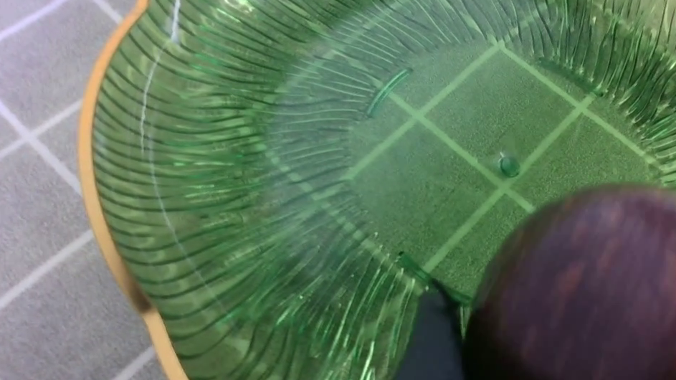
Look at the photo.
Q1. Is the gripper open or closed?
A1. I can't tell, because the gripper's jaws aren't clearly visible.

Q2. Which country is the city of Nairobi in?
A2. Nairobi is in Kenya.

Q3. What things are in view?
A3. There is a green glass dish with a gold-coloured rim, a blurry dark purple rounded object, and a grey surface with pale lines.

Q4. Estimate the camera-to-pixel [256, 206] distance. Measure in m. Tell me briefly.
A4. Approximately 0.208 meters.

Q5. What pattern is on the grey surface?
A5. It has a grid of pale lines forming squares.

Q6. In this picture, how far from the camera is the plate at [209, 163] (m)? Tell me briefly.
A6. About 0.207 meters.

